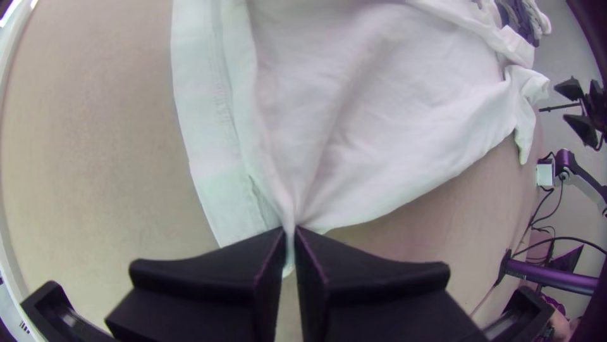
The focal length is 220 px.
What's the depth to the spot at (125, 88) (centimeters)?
approx. 9.8 cm

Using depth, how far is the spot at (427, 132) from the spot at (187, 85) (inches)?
approx. 6.5 in

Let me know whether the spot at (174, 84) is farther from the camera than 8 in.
no

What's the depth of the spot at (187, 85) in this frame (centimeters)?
approx. 10.8 cm

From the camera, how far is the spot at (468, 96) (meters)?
approx. 0.149 m

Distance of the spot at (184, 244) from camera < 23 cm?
yes

